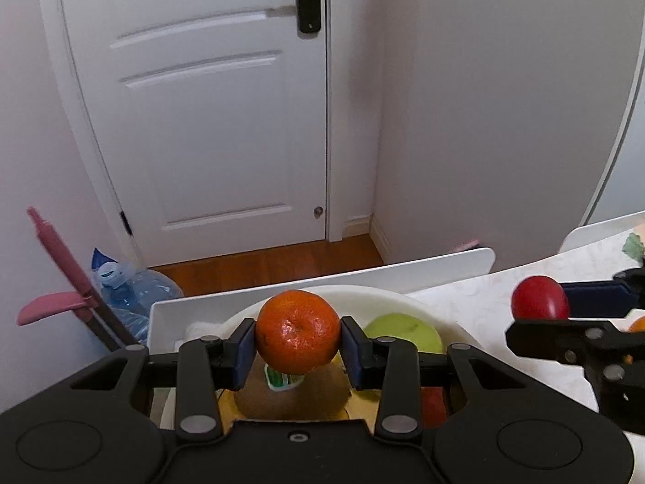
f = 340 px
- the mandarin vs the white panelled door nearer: The mandarin.
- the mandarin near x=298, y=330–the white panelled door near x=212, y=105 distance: 38.3 inches.
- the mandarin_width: 1.3 inches.
